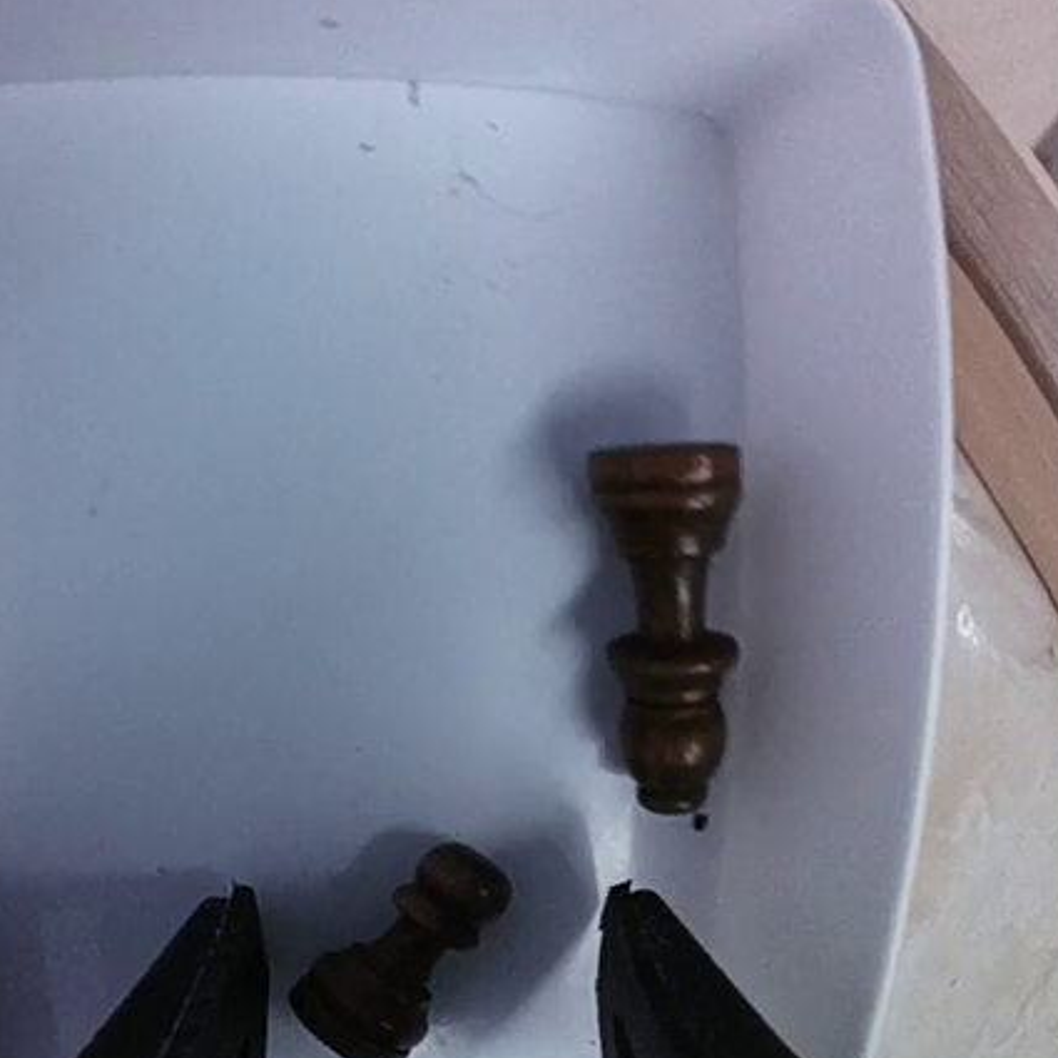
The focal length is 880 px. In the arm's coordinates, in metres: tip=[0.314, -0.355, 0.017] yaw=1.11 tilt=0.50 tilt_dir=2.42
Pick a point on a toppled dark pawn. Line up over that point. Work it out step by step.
Toppled dark pawn: pixel (362, 997)
Going straight down, the gripper lands at: (429, 932)
Gap right in the picture ≈ -0.008 m
Gap up in the picture ≈ -0.007 m
Picture right, in the arm's axes = (cos(yaw), sin(yaw)) = (cos(1.11), sin(1.11)) = (0.445, 0.896)
Picture up, in the arm's axes = (-sin(yaw), cos(yaw)) = (-0.896, 0.445)
Move = gap right · picture right + gap up · picture up = -0.008 · (0.445, 0.896) + (-0.007) · (-0.896, 0.445) = (0.003, -0.010) m
Target = tip + move = (0.314, -0.355) + (0.003, -0.010) = (0.317, -0.365) m
Length of the move = √(0.003² + (-0.010)²) = 0.010 m
Already lined up (within 0.02 m)? 0.010 < 0.02, so yes
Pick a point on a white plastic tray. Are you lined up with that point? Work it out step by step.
White plastic tray: pixel (235, 260)
Going straight down, the gripper lands at: (429, 932)
Gap right in the picture ≈ -0.020 m
Gap up in the picture ≈ 0.078 m
Picture right, in the arm's axes = (cos(yaw), sin(yaw)) = (cos(1.11), sin(1.11)) = (0.445, 0.896)
Picture up, in the arm's axes = (-sin(yaw), cos(yaw)) = (-0.896, 0.445)
Move = gap right · picture right + gap up · picture up = -0.020 · (0.445, 0.896) + 0.078 · (-0.896, 0.445) = (-0.079, 0.017) m
Target = tip + move = (0.314, -0.355) + (-0.079, 0.017) = (0.235, -0.338) m
Length of the move = √((-0.079)² + 0.017²) = 0.081 m
Lined up (within 0.02 m)? 0.081 ≥ 0.02, so no
